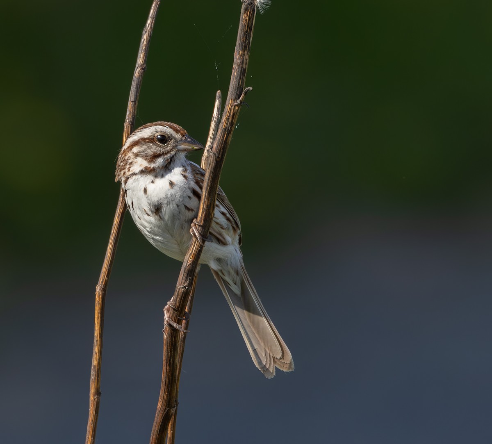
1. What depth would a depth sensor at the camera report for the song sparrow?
Its depth is about 390 millimeters.
